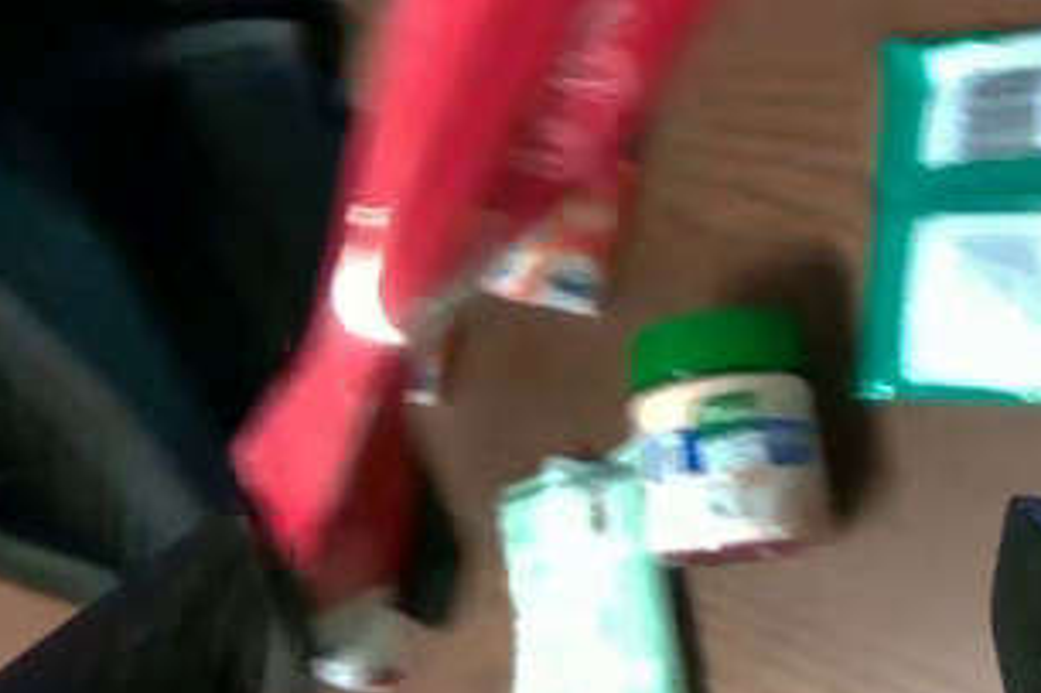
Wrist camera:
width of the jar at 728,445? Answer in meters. 0.063
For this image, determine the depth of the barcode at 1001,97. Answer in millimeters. 400
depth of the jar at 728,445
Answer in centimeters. 38.2
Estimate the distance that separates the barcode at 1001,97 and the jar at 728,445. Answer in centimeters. 15.9
